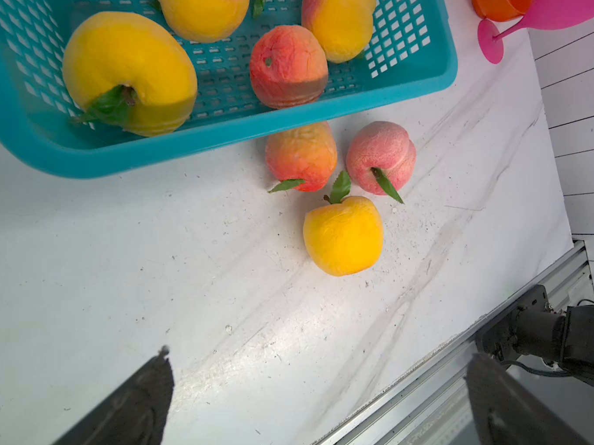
Counting pixel rows from the top of the image, which of the yellow peach near (343,234) or the reddish peach near (302,156) has the lower row index?
The reddish peach
Cropping slivers off the image's upper edge, which object is lost sooner, the yellow peach near (343,234) or the reddish peach near (302,156)?
The reddish peach
